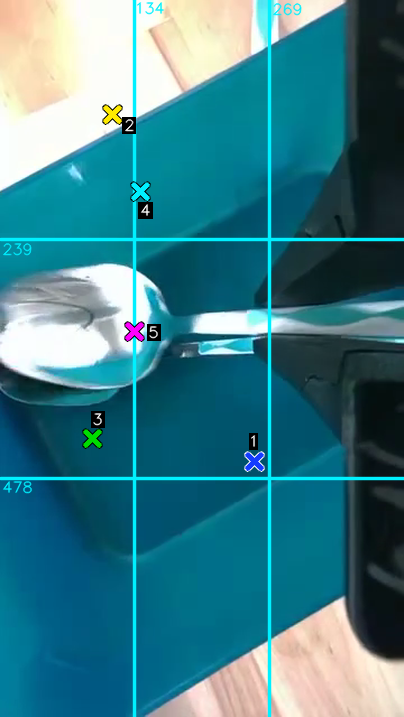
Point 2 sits 160 mm from the camera.
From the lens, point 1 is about 146 mm away.
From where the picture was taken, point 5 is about 102 mm away.
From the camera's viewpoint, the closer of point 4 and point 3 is point 4.
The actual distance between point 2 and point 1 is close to 162 mm.
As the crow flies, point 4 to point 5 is 48 mm.
